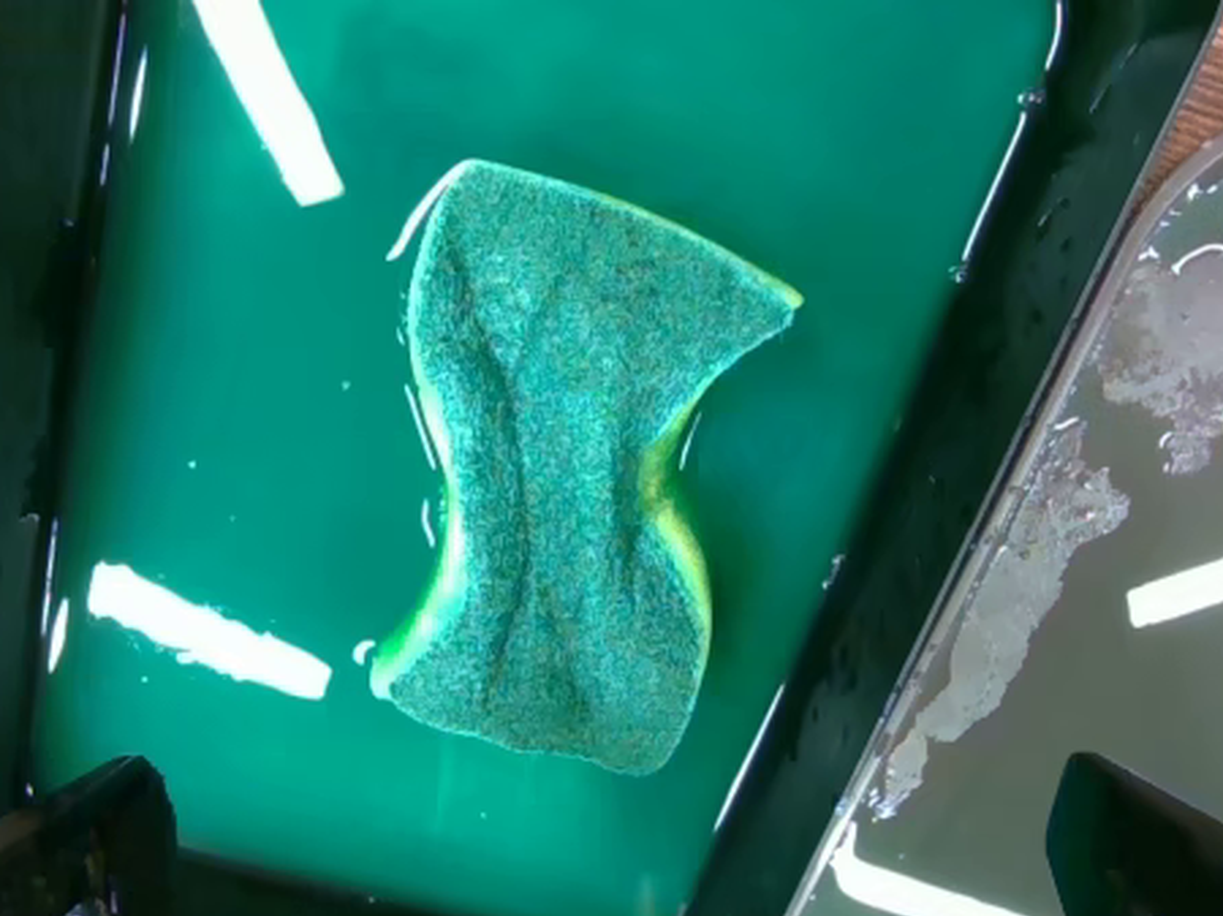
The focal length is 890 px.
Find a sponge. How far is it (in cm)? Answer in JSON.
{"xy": [585, 313], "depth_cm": 15.7}
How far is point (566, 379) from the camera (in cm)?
16.0
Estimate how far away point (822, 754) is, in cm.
19.6
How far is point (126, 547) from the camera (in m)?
0.200
